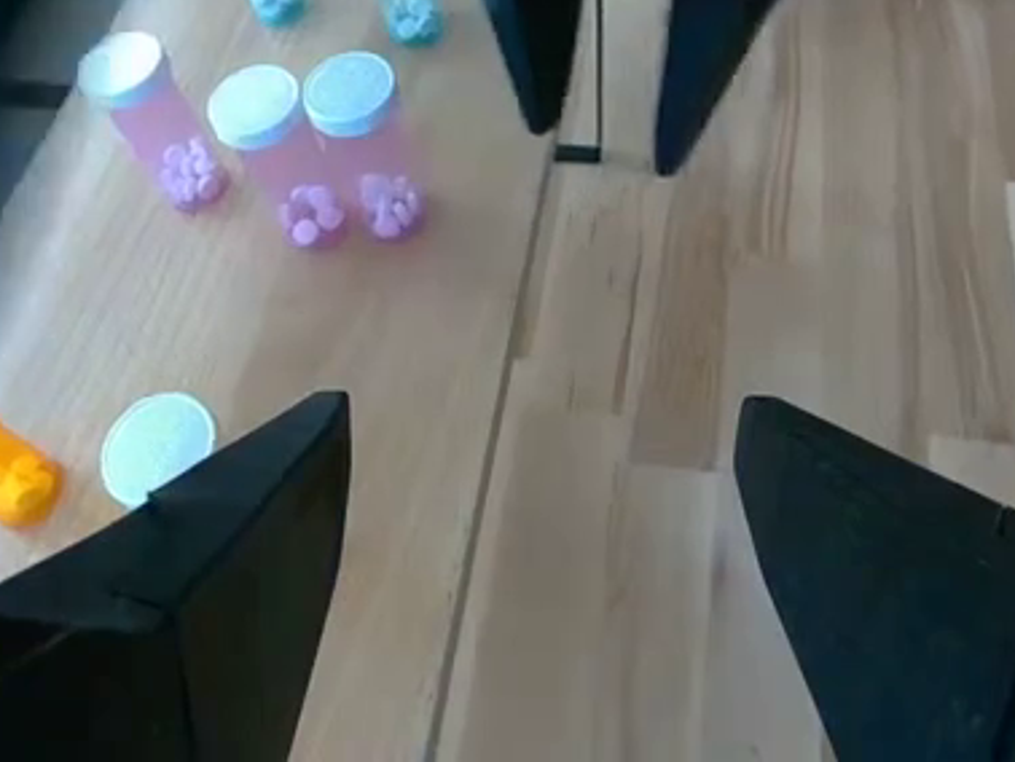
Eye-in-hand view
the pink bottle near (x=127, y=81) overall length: 6.2 cm.
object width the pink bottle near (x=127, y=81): 2.3 cm.
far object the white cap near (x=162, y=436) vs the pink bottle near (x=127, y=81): The pink bottle.
